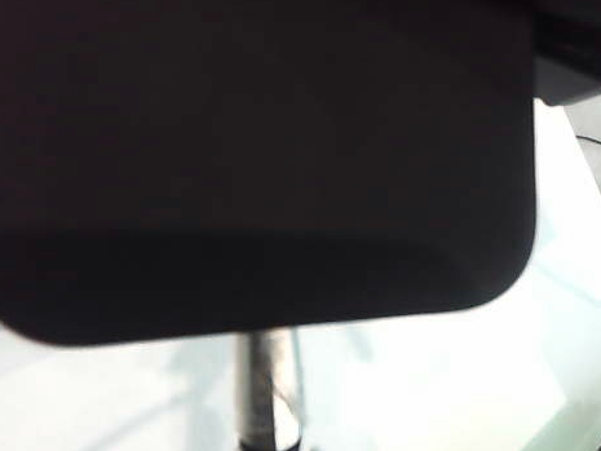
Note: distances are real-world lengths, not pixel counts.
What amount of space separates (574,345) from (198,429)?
240 millimetres

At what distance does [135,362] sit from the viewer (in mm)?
204

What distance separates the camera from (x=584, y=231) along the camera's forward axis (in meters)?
0.37

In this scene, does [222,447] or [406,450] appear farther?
[406,450]

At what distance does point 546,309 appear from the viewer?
13.19 inches

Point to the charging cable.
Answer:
(272, 388)

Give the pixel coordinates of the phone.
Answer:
[247, 123]

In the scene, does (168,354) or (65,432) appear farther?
(168,354)

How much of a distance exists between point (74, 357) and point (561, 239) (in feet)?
0.95

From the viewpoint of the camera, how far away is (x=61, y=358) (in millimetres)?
192

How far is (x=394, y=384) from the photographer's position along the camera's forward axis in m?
0.26

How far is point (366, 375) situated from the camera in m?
0.25

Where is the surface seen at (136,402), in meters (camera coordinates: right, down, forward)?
(-0.055, 0.060, 0.200)

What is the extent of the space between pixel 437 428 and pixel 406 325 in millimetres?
50

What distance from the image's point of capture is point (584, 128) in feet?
5.36

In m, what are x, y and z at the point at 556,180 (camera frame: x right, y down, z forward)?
(0.165, -0.029, 0.370)

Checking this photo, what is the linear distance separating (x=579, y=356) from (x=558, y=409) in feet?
0.13

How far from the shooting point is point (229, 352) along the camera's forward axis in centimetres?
22.3
